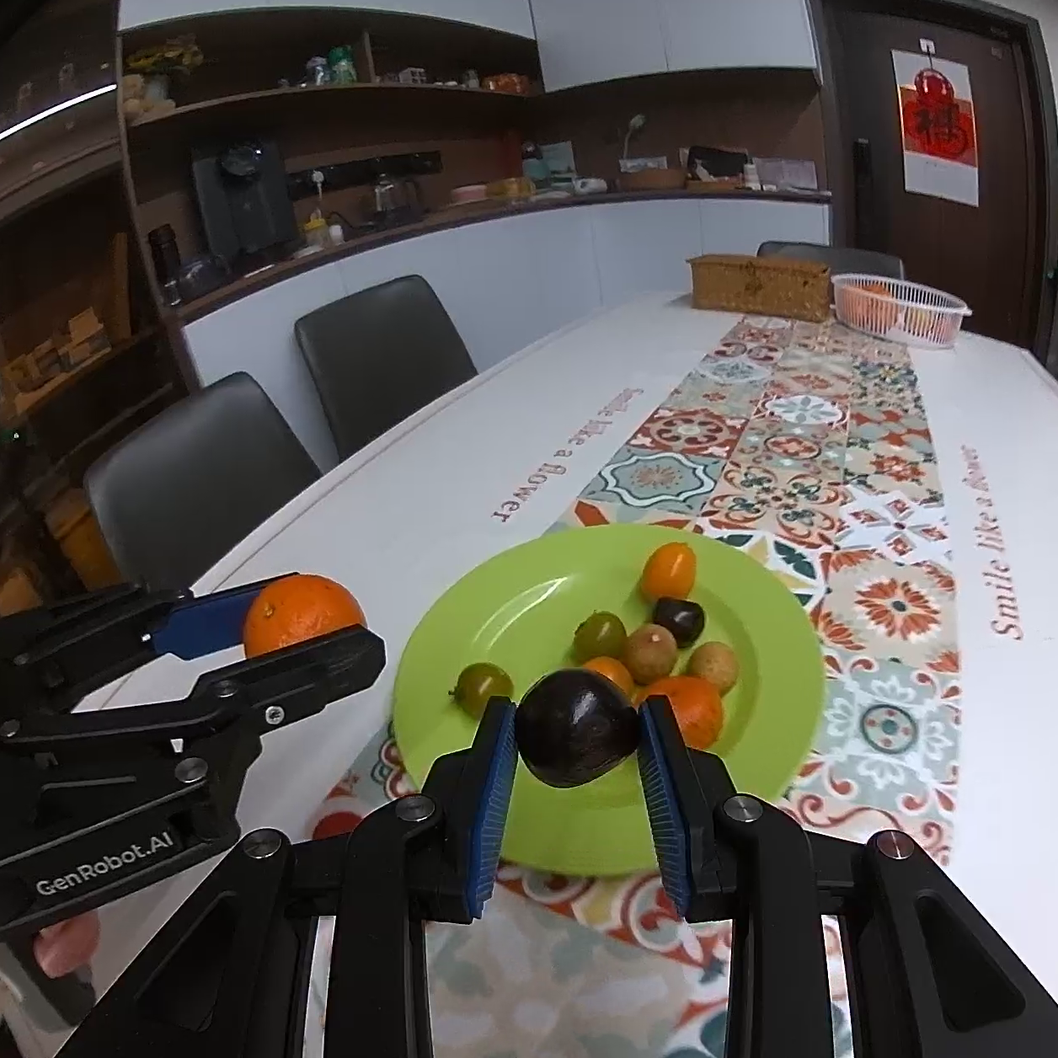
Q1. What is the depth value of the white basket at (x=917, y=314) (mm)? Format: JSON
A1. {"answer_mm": 653}

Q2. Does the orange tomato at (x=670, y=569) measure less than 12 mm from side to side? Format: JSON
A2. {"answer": false}

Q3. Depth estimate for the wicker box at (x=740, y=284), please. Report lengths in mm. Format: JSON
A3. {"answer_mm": 805}

